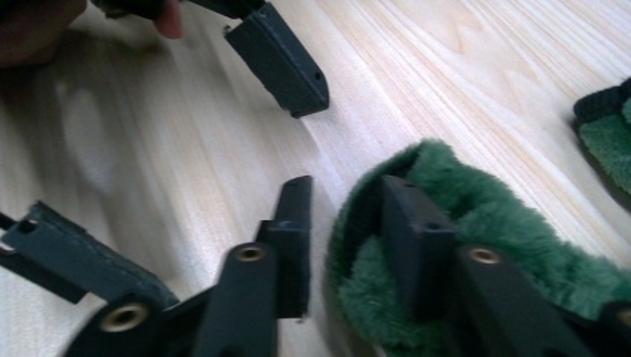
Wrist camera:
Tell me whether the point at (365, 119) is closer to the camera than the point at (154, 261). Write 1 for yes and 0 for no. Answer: 0
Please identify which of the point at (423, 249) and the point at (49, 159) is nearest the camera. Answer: The point at (423, 249)
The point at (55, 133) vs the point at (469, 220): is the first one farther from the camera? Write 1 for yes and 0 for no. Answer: 1
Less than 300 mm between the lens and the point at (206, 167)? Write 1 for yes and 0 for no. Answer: 1
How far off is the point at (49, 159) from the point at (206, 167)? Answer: 60 mm
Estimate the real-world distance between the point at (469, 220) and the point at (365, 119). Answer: 68 mm
